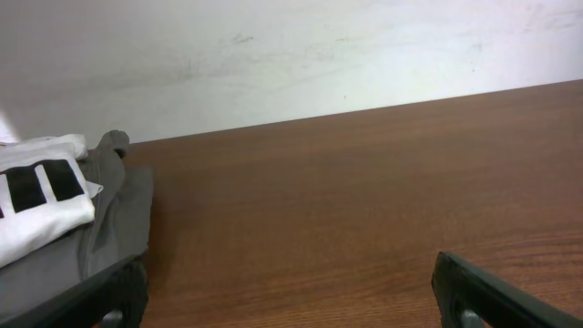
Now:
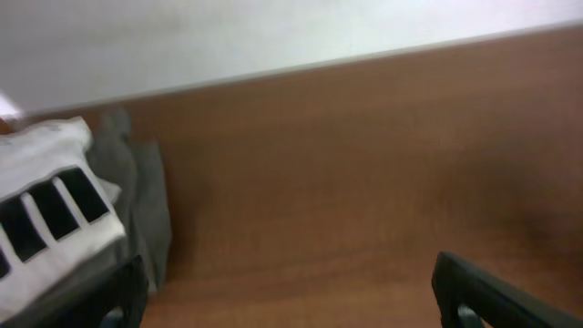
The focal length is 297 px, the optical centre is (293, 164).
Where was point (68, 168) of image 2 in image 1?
[55, 160]
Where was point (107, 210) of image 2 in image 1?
[81, 193]
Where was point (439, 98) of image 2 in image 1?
[431, 137]
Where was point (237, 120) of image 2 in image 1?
[233, 157]
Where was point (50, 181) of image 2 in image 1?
[32, 167]
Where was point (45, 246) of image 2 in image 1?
[2, 216]
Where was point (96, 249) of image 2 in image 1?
[55, 227]
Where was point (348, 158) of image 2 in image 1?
[343, 182]
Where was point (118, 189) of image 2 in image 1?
[101, 187]
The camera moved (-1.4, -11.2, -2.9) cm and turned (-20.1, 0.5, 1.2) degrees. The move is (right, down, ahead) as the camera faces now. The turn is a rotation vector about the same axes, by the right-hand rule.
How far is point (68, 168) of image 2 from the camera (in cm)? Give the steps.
In image 1: (55, 160)
Lens distortion: small
With the camera's turn undone = (55, 160) rotated by (20.1, -0.5, -1.2) degrees = (33, 56)
Disparity in y = 56 - 168 = -112 px
Pixels from centre = 56 - 164 = -108 px
Depth = (focal length * move down - pixels from centre * move ahead) / disparity = (297 * (-11.2) - (-108) * (-2.9)) / (-112) = (-3326.4 - 313.2) / (-112) = -3639.6 / (-112) = 32.5 cm
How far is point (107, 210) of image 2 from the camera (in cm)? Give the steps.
In image 1: (81, 193)
Lens distortion: small
With the camera's turn undone = (81, 193) rotated by (20.1, -0.5, -1.2) degrees = (71, 92)
Disparity in y = 92 - 210 = -118 px
Pixels from centre = 92 - 164 = -72 px
Depth = (focal length * move down - pixels from centre * move ahead) / disparity = (297 * (-11.2) - (-72) * (-2.9)) / (-118) = (-3326.4 - 208.8) / (-118) = -3535.2 / (-118) = 30.0 cm
